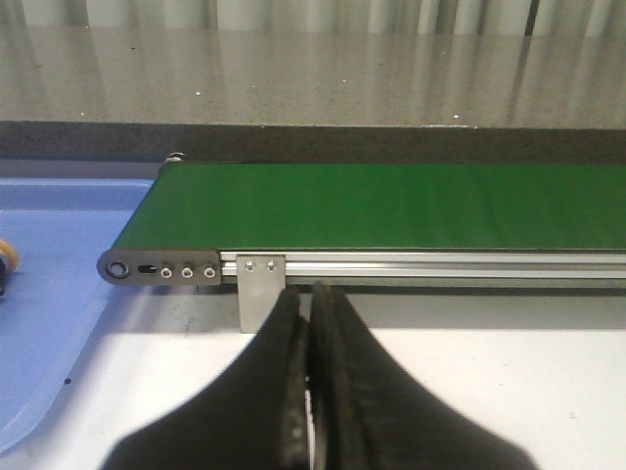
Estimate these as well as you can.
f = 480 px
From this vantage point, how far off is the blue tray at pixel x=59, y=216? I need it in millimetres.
Its depth is about 504 millimetres.
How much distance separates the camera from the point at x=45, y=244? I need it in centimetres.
Approximately 46.0 centimetres.
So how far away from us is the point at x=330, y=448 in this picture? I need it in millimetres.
Depth: 83 millimetres.
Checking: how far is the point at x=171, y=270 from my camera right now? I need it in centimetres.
Roughly 32.8 centimetres from the viewpoint.
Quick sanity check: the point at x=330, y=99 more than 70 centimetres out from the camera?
nope
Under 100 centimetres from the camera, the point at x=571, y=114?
yep
